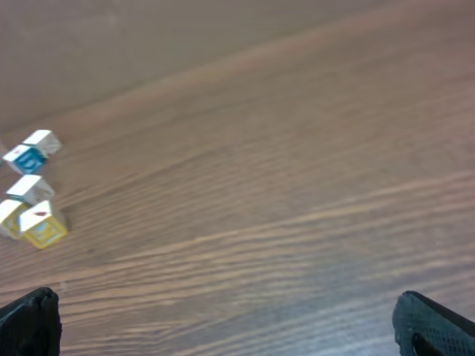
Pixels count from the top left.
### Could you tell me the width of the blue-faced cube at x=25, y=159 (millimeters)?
The true width of the blue-faced cube at x=25, y=159 is 40 mm.

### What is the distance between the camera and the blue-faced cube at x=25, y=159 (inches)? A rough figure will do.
From the lens, the blue-faced cube at x=25, y=159 is about 18 in away.

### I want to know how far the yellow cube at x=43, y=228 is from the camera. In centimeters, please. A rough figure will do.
The yellow cube at x=43, y=228 appears at a camera distance of 32 cm.

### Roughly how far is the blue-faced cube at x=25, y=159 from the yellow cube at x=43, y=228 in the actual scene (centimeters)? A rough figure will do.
The 3D distance between the blue-faced cube at x=25, y=159 and the yellow cube at x=43, y=228 comes to 18 cm.

